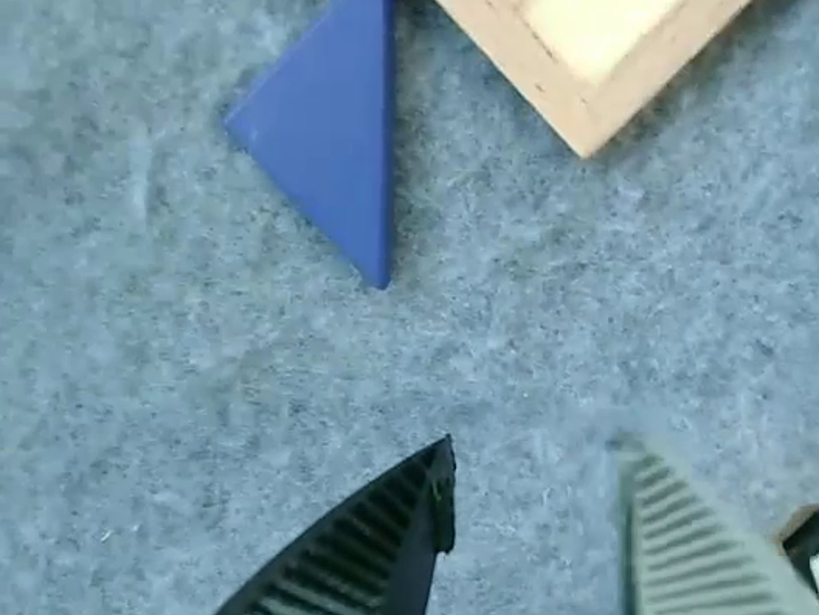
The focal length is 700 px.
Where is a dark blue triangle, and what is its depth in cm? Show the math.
Pixel: (332, 125)
Opposite edges: (233, 136), (391, 136)
Span in pixels = 391 - 233 = 158 px
Real span: about 3.3 cm
Depth = focal length * real span / span in pixels = 700 * 3.3 / 158 = 14.6 cm
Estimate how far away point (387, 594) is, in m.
0.09
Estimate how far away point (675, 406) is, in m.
0.17
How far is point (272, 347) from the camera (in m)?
0.17
